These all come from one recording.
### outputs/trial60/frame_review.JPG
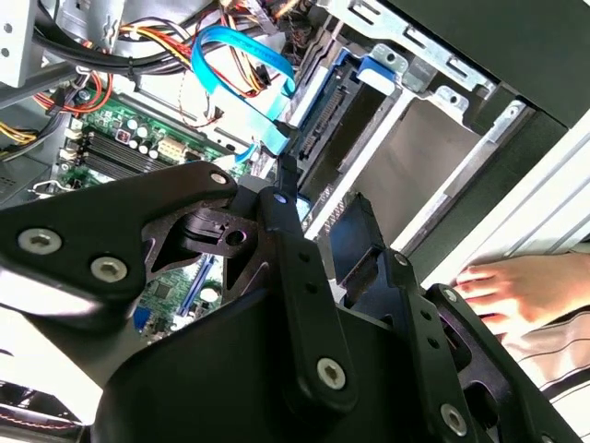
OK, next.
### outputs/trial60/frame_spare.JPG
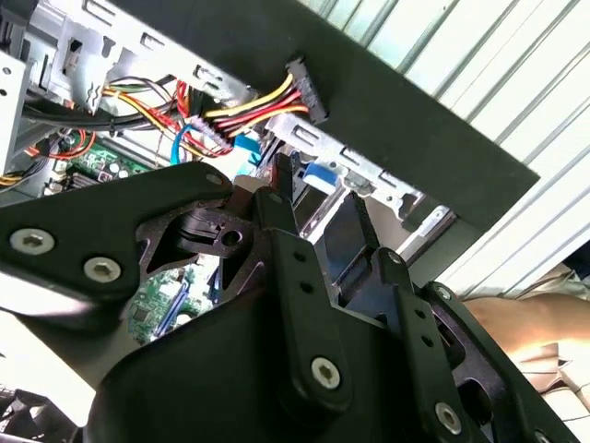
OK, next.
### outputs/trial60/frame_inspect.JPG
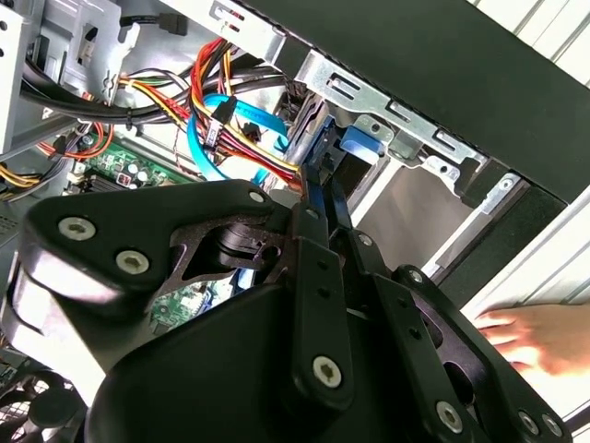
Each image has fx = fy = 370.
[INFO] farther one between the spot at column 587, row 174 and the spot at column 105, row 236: The spot at column 587, row 174
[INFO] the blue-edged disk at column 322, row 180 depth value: 15.5 centimetres
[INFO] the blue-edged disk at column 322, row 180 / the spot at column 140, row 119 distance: 16.5 centimetres
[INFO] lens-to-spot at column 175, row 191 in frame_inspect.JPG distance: 9.5 centimetres
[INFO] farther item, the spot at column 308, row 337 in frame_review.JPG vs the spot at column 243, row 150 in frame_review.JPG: The spot at column 243, row 150 in frame_review.JPG
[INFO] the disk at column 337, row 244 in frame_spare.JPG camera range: 15.0 centimetres
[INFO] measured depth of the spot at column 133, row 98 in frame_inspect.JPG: 28.9 centimetres
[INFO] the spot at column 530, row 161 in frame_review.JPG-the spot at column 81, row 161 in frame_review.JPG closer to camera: The spot at column 530, row 161 in frame_review.JPG
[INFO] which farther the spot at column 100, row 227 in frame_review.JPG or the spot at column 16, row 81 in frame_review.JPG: The spot at column 16, row 81 in frame_review.JPG
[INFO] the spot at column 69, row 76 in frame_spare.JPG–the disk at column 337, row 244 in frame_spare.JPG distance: 22.5 centimetres
